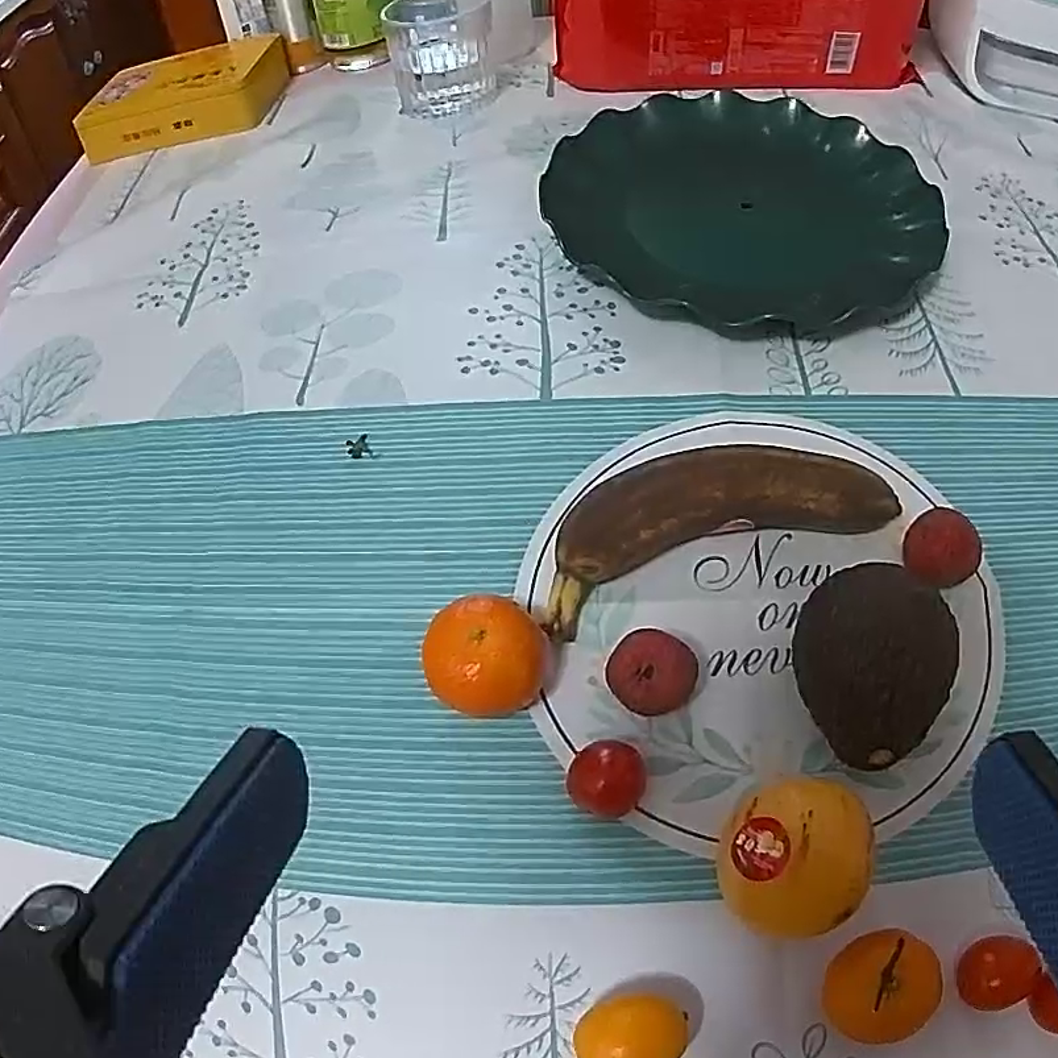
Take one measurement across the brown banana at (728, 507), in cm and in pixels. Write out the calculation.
True size ~ 13.0 cm
Edge pixels: (557, 569), (854, 462)
Size in pixels = sqrt((854 - 557)**2 + (569 - 462)**2) = 316 px
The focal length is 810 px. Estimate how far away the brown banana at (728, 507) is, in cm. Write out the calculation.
Depth = focal length * true size / size in pixels = 810 * 13.0 / 316 = 33.3 cm
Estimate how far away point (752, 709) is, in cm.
30.1
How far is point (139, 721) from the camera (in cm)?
29.2
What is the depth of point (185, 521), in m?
0.35
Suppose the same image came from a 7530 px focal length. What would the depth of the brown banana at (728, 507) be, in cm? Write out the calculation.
Depth = focal length * true size / size in pixels = 7530 * 13.0 / 316 = 309.8 cm
